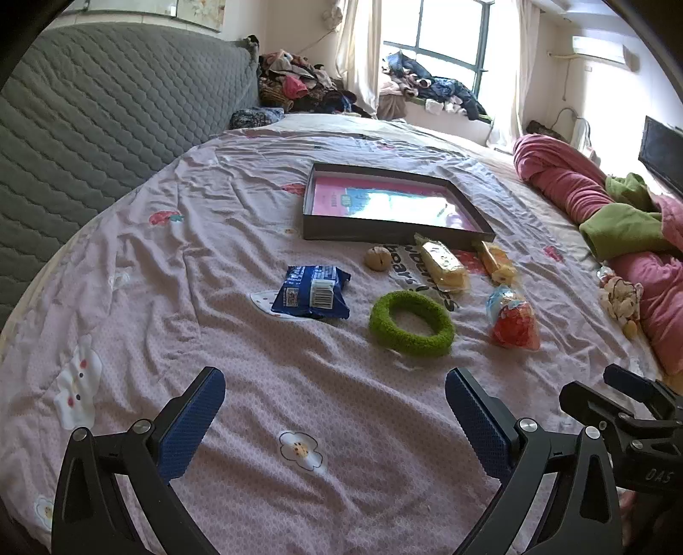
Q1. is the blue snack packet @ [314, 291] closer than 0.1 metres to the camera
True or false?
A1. false

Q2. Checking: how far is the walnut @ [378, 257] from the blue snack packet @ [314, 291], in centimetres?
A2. 10.6 centimetres

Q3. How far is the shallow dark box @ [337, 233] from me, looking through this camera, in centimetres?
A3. 35.5 centimetres

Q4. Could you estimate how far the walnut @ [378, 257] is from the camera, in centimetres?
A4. 31.2 centimetres

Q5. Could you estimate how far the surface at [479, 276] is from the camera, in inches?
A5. 12.7 inches

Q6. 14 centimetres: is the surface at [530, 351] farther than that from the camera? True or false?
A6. true

